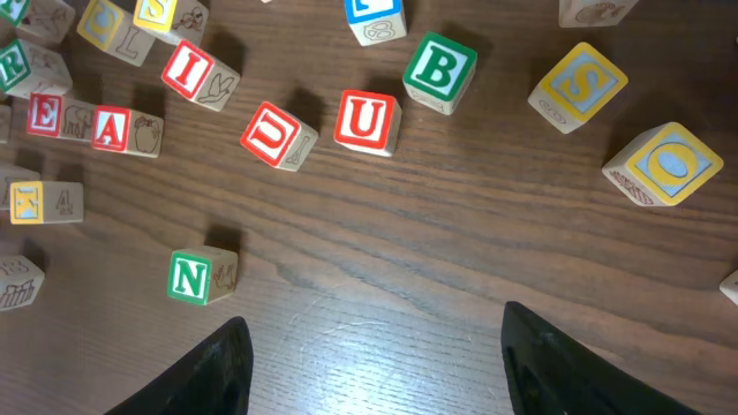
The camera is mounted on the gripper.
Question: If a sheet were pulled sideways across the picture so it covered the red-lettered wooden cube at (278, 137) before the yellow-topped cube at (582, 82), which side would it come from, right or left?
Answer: left

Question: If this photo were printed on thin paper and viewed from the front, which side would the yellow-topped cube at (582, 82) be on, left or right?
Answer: right

